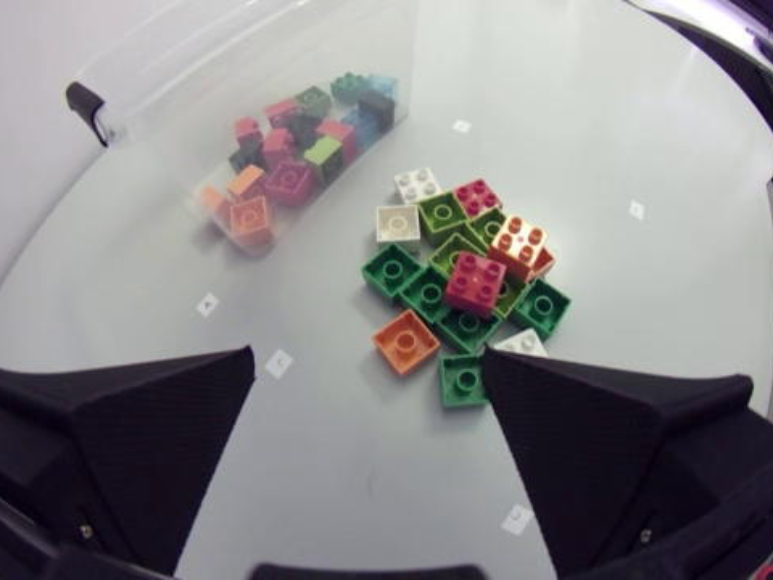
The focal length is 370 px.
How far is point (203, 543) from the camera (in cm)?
18.7
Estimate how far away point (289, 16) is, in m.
0.163
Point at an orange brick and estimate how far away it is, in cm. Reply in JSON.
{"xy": [406, 342], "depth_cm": 23.2}
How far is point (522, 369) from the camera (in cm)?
8.4
